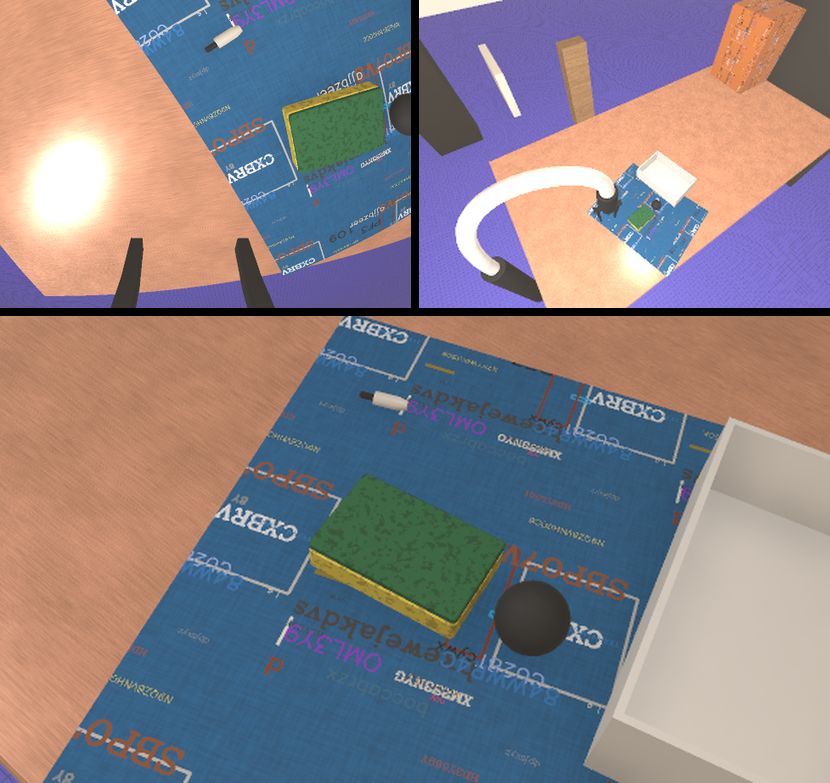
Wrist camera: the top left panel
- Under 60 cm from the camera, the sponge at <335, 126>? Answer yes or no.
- Yes
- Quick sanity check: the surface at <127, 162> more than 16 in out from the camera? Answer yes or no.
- No
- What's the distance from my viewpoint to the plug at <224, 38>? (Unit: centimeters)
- About 22.3 cm
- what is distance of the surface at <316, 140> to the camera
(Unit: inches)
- About 10.2 in
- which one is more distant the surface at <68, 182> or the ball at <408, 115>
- The surface at <68, 182>
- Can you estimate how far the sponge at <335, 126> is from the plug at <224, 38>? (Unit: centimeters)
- About 13.1 cm
